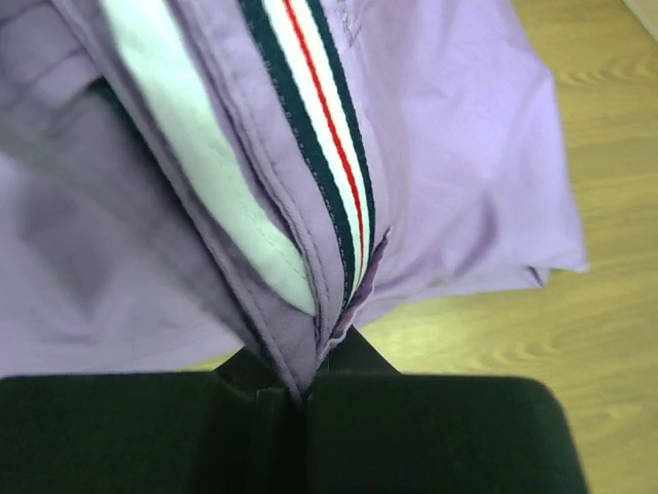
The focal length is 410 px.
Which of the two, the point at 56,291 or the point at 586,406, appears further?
the point at 586,406

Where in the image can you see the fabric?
(464, 153)

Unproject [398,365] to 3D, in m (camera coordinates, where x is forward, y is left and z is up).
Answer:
(0.309, -0.051, -0.089)

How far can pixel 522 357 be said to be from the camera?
327 mm

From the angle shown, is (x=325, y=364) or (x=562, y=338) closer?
(x=325, y=364)

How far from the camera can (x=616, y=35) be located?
333mm

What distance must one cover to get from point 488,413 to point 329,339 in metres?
0.068

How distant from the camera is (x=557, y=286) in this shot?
13.01 inches

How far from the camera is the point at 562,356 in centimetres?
33.4

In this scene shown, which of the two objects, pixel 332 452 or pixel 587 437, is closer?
pixel 332 452

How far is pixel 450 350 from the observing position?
31.6 centimetres

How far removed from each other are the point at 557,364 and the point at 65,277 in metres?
0.370

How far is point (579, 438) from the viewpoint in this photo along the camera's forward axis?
33.9 cm

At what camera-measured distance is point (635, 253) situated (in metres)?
0.343

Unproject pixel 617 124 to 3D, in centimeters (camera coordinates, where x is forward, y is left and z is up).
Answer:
(33.5, -24.0, 10.5)

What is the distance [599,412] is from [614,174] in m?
0.203

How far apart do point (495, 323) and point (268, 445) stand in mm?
303

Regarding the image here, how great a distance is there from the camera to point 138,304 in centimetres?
25.2
